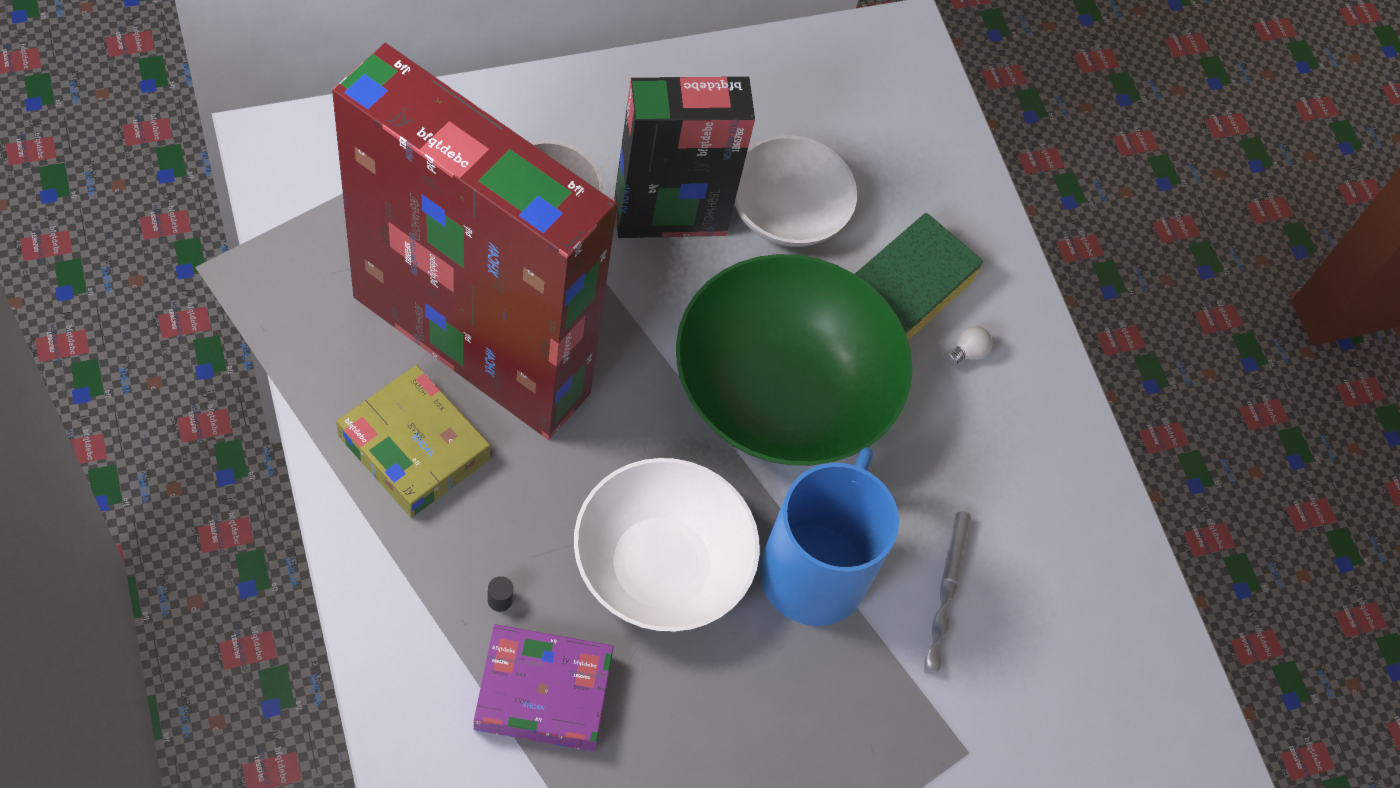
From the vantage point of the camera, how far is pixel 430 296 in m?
1.288

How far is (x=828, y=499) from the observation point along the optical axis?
4.243ft

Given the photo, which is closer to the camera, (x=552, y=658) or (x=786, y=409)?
(x=552, y=658)

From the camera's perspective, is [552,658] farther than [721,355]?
No

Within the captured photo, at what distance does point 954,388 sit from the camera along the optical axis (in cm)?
140.9

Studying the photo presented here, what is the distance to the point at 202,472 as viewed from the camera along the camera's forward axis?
7.376ft

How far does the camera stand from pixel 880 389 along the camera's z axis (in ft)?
4.495

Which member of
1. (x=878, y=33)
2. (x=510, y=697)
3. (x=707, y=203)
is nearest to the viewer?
(x=510, y=697)

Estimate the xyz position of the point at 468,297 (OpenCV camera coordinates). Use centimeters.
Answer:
(-16.1, -6.7, 124.8)

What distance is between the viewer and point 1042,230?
2569 mm

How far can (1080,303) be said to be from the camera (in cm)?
251.9

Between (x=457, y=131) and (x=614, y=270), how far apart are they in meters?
0.299

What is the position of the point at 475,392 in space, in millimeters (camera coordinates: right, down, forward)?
(-169, -1, 1357)

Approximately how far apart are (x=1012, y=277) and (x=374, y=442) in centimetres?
53.2

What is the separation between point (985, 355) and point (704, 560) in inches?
11.23

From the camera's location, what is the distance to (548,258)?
1.130m

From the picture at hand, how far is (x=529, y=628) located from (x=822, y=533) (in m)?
0.228
